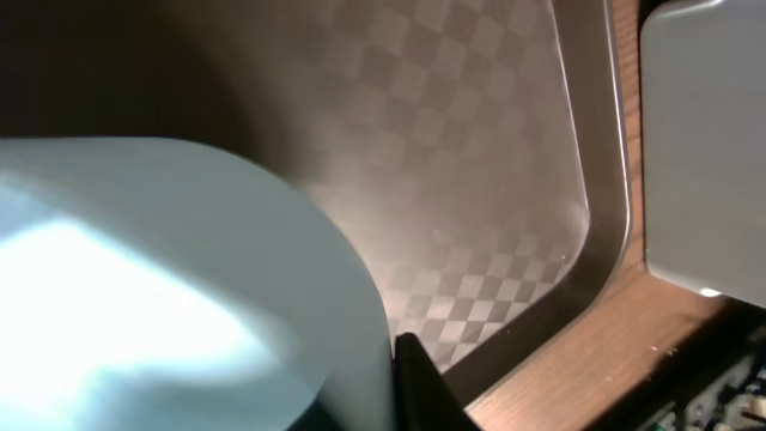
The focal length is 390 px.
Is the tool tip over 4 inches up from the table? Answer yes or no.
no
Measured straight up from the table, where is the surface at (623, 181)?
0.6 inches
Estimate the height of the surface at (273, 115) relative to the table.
0.0 inches
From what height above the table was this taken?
5.0 inches
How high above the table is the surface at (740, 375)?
1.0 inches
